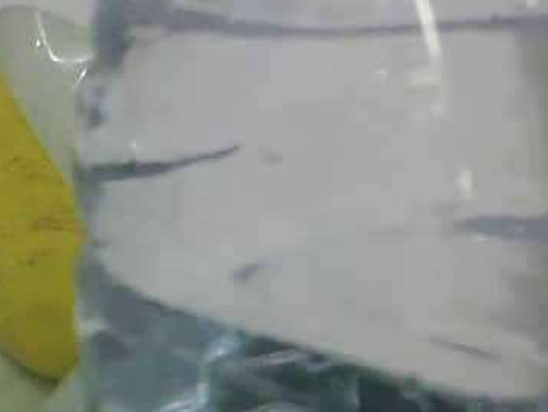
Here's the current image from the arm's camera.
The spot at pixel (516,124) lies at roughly 14.7 in from the camera.
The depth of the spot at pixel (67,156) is 11.6 in.
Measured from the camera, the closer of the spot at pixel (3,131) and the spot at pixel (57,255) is the spot at pixel (57,255).
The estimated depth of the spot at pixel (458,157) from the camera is 13.4 in.
